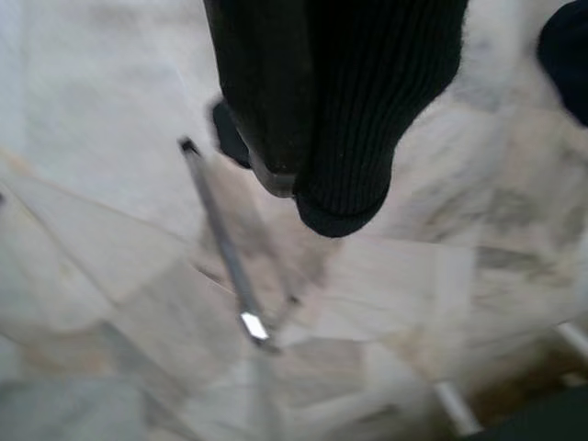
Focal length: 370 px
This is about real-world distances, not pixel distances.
Measure how far the spot at [162, 254] and the spot at [309, 360] are from each other.
18.5 inches
Of the two, the spot at [162, 254] and the spot at [130, 386], which one is farther back?
the spot at [130, 386]
how far is it the spot at [485, 197] to the spot at [313, 245]
16.3 inches
